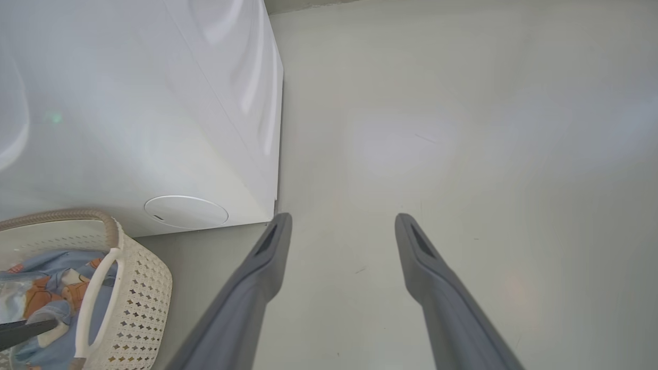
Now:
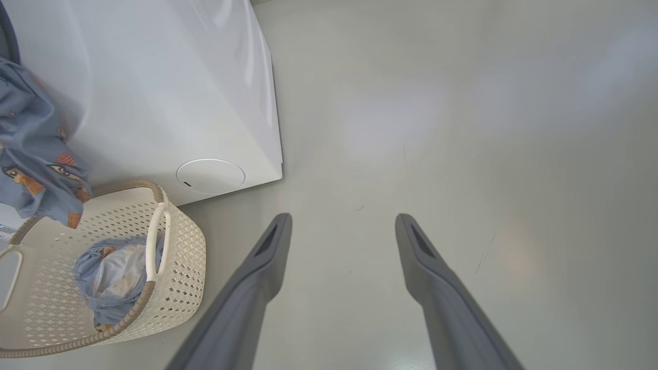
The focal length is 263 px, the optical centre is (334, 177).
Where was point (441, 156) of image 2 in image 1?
[467, 221]
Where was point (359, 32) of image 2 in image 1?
[384, 56]
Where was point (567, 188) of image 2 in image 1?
[620, 288]
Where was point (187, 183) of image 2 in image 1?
[158, 216]
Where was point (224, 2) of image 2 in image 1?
[227, 8]
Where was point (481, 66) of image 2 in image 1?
[522, 114]
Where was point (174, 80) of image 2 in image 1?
[133, 106]
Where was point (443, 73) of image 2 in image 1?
[476, 117]
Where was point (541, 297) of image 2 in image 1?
out of view
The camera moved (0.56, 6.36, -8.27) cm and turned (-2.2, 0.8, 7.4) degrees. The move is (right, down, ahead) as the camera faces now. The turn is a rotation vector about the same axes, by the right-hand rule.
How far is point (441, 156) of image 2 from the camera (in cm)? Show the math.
Same point in image 1: (467, 221)
Lens distortion: small
Without the rotation = (467, 221) rotated by (2.2, -0.8, -7.4) degrees = (466, 193)
Disparity in y = 193 − 156 = 37 px
Pixels from centre = 193 − 177 = 16 px
Depth = (focal length × move down − pixels from centre × move ahead) / disparity = (263 × 6.36 − 16 × (-8.27)) / 37 = (1672.68 − (-132.32)) / 37 = 1805 / 37 = 48.8 cm
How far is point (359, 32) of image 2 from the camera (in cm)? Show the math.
Same point in image 1: (384, 56)
Lens distortion: small
Without the rotation = (384, 56) rotated by (2.2, -0.8, -7.4) degrees = (364, 39)
Disparity in y = 39 − 32 = 7 px, too small to triangulate
Estimated depth ≈ 72.2 cm
